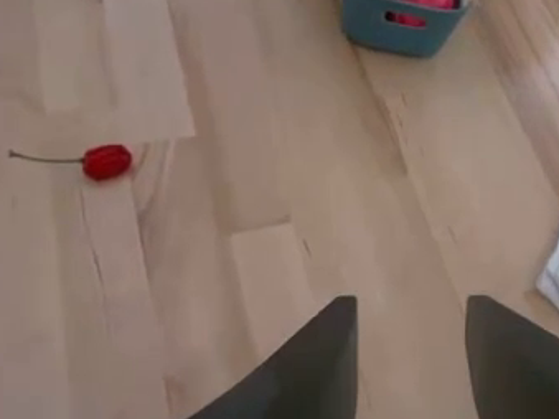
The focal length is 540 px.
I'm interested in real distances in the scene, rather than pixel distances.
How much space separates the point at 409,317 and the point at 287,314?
76 millimetres

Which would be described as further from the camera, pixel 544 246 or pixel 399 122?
pixel 399 122

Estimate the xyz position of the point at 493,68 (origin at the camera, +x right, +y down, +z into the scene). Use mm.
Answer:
(183, -121, 438)

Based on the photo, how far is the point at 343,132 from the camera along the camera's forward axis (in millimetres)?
394

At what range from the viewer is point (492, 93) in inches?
16.72

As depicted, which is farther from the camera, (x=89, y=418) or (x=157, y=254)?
(x=157, y=254)

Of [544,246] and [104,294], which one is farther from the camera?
[544,246]

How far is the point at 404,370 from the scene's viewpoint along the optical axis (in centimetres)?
31.3

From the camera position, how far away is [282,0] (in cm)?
45.4

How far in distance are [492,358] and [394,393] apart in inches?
9.40

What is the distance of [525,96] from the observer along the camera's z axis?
426mm

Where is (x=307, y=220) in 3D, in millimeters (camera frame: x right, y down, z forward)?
(20, 7, 358)

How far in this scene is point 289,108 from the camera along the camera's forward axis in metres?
0.401

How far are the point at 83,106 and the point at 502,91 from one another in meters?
0.319

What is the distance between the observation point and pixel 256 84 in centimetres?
41.0

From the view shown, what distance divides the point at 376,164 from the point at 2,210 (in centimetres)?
23.8

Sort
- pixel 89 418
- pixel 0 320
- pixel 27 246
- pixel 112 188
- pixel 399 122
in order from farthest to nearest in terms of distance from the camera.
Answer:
pixel 399 122, pixel 112 188, pixel 27 246, pixel 0 320, pixel 89 418

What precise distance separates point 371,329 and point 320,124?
0.156 m

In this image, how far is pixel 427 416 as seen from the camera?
0.987 ft

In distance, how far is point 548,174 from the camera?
0.389 m

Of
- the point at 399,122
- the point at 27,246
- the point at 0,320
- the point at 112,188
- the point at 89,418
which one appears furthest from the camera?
the point at 399,122

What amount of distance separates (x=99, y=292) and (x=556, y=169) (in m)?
0.334

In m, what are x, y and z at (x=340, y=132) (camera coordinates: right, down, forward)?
(0.046, -0.056, 0.394)
